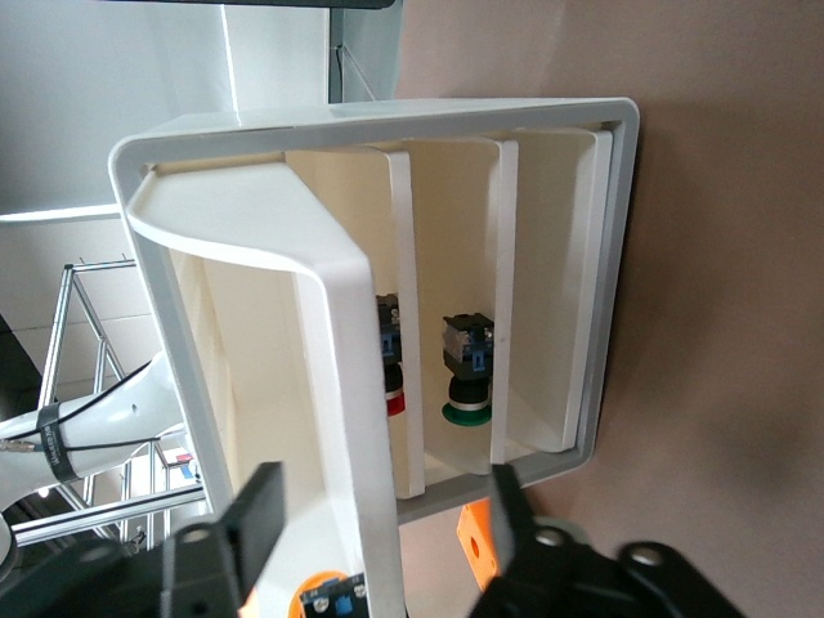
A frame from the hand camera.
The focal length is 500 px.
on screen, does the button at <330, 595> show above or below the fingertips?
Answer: below
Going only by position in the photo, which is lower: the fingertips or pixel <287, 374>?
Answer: the fingertips
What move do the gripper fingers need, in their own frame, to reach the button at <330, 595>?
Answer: 2.4 cm to the left, 5.4 cm down, 3.2 cm forward
